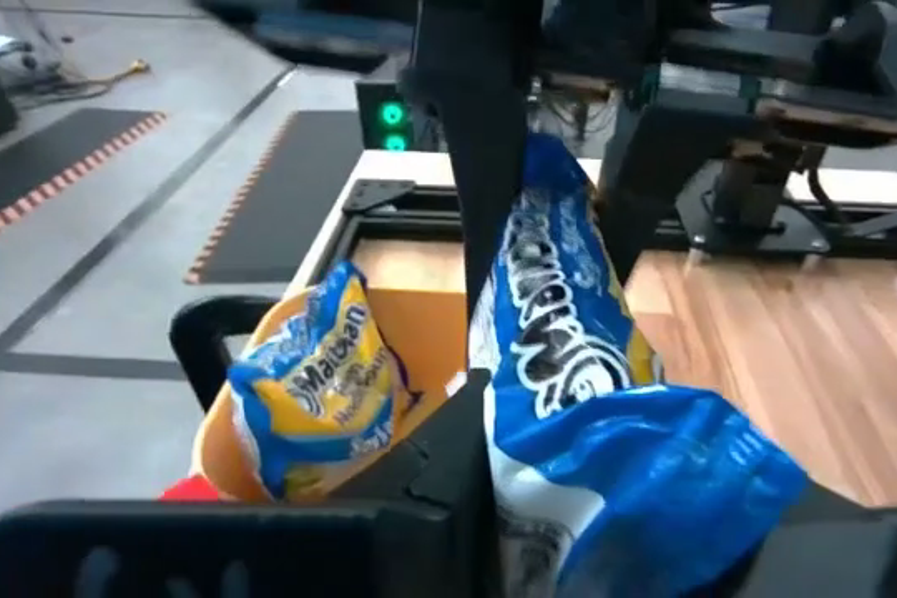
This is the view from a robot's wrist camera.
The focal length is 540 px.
Which way is the yellow bin at 419,316, left or right of the gripper jaws? Answer: Left
In gripper-forward terms, how far away is the yellow bin at 419,316 from the tips (millimetres)? No need to be exact. Answer: Approx. 231 mm
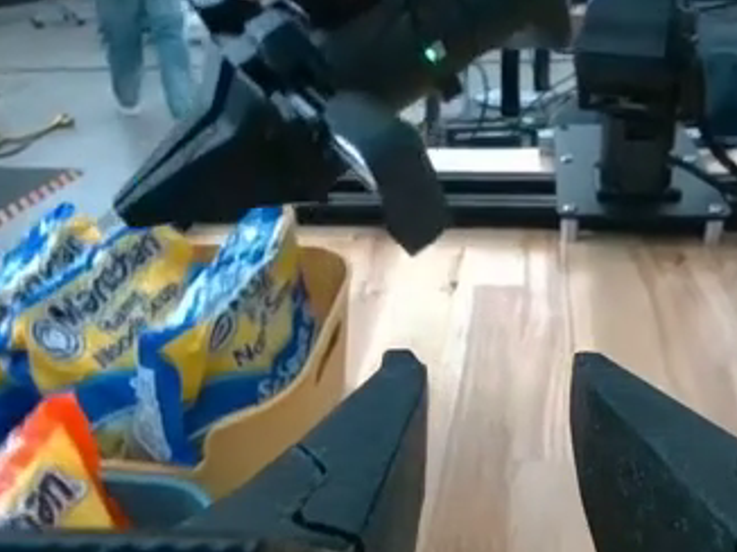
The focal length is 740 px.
Which way is the blue-and-yellow noodle packet at 227,351, left or right of the gripper jaws? Answer: Left
In gripper-forward terms, how far away is the orange packet at 37,492 from the tips (millimetres)? No need to be exact. Answer: Approx. 73 mm
